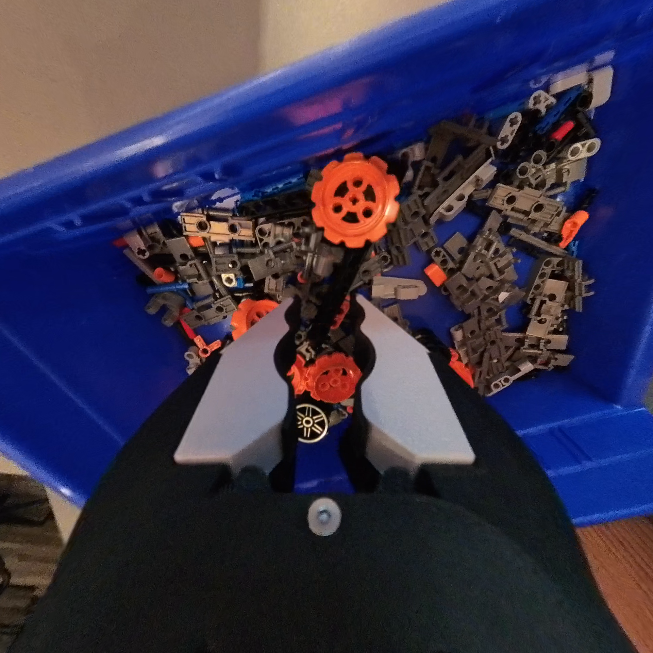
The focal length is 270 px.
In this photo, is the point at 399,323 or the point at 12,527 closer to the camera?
the point at 399,323

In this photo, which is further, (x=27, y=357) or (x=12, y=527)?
(x=12, y=527)

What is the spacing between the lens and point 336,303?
158 mm

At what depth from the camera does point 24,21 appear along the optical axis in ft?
0.38

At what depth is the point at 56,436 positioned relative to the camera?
10.5 centimetres

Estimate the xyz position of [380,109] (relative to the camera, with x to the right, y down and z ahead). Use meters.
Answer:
(0.016, -0.063, 0.079)

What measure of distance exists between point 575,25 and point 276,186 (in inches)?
4.45

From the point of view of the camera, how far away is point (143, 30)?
118 mm

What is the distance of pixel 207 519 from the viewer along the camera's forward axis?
49 millimetres

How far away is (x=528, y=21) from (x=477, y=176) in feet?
0.33

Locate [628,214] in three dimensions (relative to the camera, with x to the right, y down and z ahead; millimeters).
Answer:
(154, -57, 139)

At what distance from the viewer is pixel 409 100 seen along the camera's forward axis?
8.0cm

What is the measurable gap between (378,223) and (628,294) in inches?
5.82

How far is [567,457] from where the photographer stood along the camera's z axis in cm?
16.6

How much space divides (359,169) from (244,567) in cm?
13.4

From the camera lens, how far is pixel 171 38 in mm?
120

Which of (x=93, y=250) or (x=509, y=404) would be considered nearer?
(x=93, y=250)
